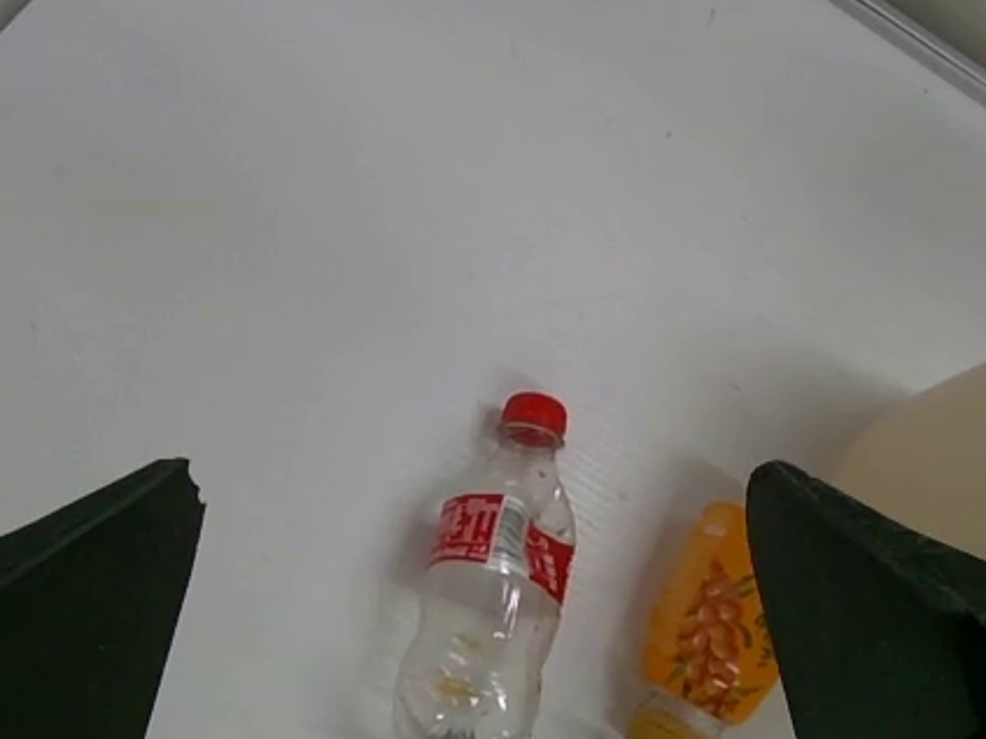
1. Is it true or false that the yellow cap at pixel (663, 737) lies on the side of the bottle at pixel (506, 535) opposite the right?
False
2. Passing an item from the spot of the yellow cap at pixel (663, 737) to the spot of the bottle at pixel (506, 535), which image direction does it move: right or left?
Left
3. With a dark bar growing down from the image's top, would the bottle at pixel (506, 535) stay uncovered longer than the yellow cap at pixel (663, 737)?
No
